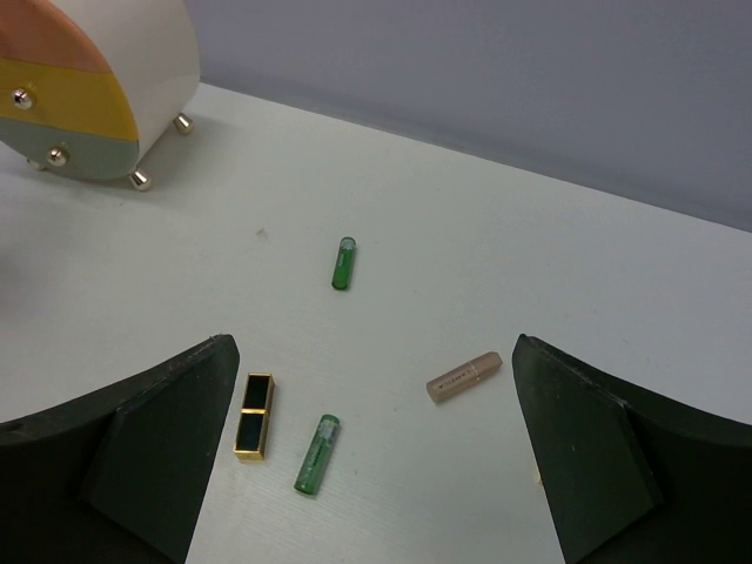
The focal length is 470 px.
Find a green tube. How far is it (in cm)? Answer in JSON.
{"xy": [342, 264], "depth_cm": 52.6}
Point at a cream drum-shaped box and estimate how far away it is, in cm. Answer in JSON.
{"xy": [107, 71], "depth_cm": 46.2}
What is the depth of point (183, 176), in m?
0.62
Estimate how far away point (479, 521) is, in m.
0.39
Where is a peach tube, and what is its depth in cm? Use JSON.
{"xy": [464, 376], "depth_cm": 44.5}
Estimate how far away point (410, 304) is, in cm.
51.3
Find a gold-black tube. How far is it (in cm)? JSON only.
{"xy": [253, 416], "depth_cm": 41.1}
